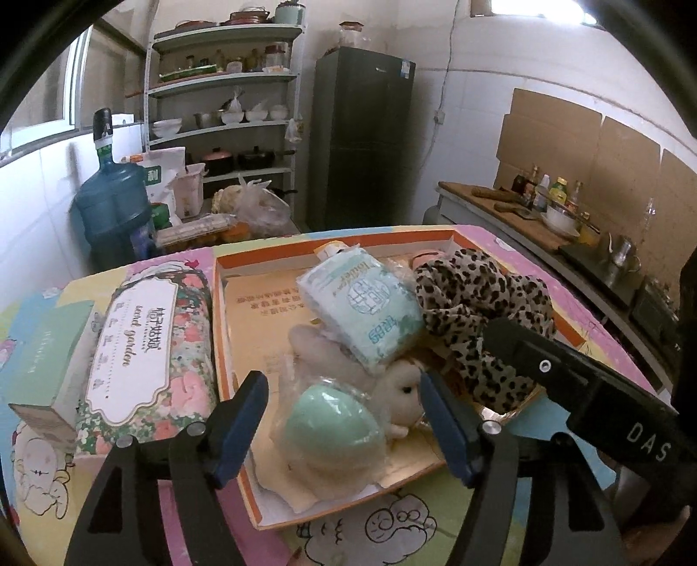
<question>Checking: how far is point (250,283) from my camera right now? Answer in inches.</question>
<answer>9.8 in.</answer>
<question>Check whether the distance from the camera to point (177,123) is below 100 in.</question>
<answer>Yes.</answer>
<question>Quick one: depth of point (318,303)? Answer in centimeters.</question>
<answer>15.7 cm.</answer>
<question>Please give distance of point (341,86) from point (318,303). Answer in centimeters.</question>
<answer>170.5 cm.</answer>
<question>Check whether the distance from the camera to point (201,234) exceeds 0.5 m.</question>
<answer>Yes.</answer>
